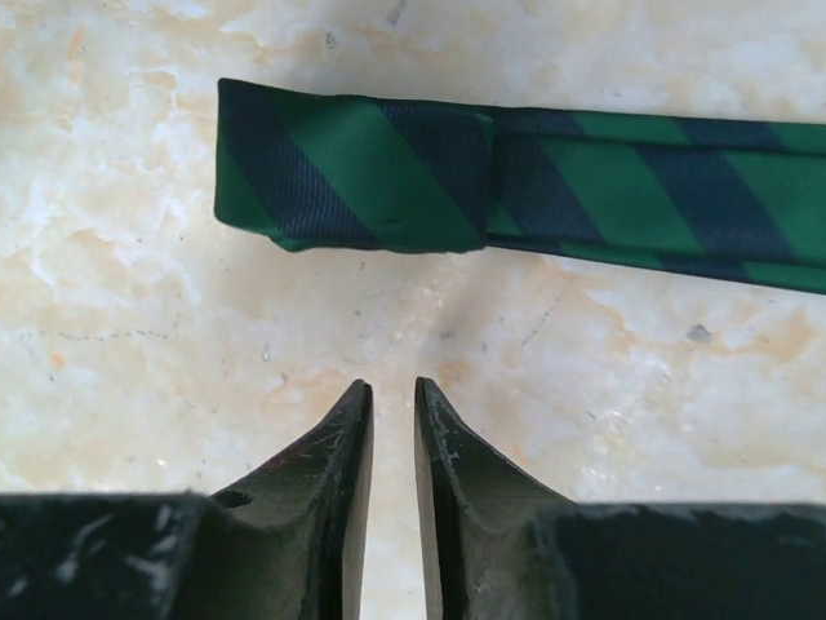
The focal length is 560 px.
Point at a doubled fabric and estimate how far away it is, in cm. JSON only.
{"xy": [804, 207], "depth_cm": 16.9}
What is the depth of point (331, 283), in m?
0.21
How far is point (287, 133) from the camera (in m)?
0.15
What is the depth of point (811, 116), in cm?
17.9
